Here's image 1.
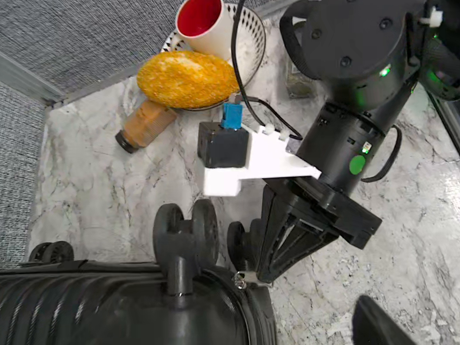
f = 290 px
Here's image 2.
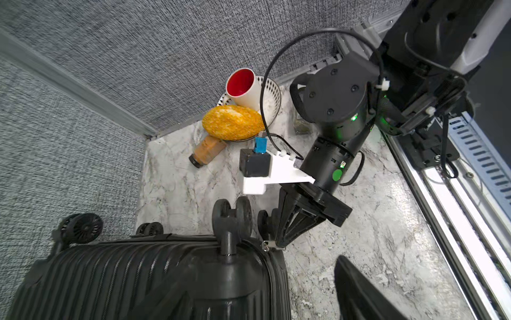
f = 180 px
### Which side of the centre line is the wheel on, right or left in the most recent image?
Left.

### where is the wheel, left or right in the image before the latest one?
Left.

